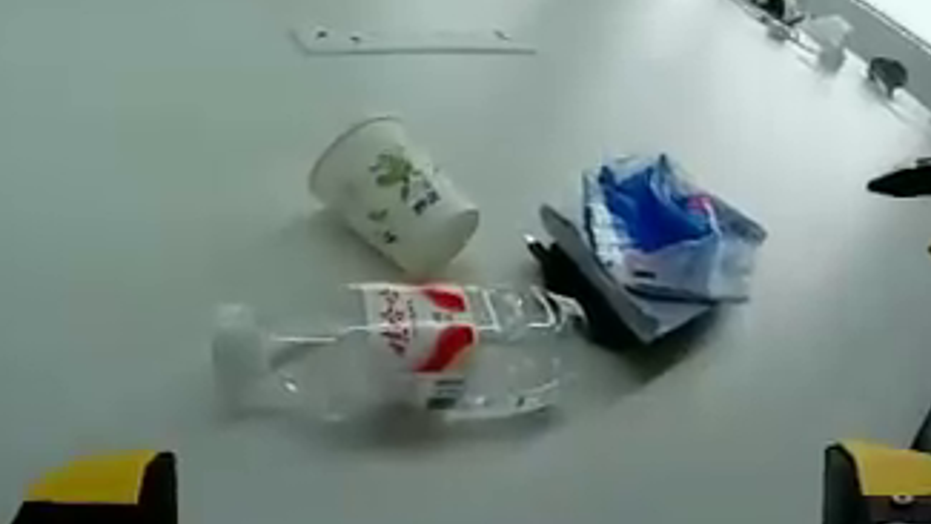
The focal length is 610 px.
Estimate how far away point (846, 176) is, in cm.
74.7
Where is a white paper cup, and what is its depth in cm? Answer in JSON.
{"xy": [376, 176], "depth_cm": 33.0}
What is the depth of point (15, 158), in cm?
30.3
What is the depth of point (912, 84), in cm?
200.9
